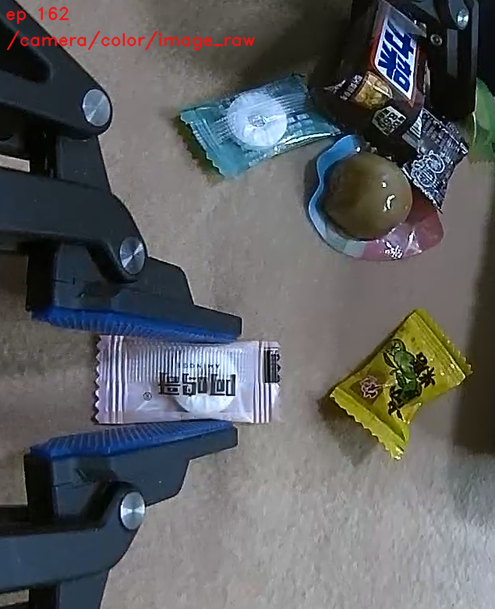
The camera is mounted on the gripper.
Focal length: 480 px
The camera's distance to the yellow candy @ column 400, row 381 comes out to one hundred thirty-seven millimetres.
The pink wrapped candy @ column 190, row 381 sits one hundred twenty-one millimetres from the camera.
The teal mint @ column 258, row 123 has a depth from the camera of one hundred thirty-seven millimetres.
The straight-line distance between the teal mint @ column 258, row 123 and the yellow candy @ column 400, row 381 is eighty-nine millimetres.
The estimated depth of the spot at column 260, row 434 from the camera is one hundred thirty-one millimetres.
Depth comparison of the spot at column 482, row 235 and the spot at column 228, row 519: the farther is the spot at column 482, row 235.
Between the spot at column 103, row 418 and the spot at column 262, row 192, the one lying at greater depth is the spot at column 262, row 192.
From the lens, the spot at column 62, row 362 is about one hundred eighteen millimetres away.
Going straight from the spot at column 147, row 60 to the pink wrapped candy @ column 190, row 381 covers ninety-eight millimetres.
